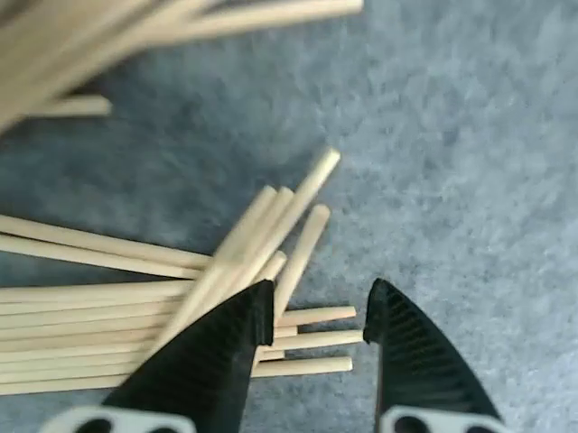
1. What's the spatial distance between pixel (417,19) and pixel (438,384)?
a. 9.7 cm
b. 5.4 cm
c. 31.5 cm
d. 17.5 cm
a
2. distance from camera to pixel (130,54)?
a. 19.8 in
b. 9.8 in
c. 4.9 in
c
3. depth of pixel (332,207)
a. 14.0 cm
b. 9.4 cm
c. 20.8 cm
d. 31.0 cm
a
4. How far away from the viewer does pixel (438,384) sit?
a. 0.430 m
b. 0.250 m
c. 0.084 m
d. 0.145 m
c
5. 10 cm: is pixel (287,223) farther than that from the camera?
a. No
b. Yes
b
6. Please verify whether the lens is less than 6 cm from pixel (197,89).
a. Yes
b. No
b
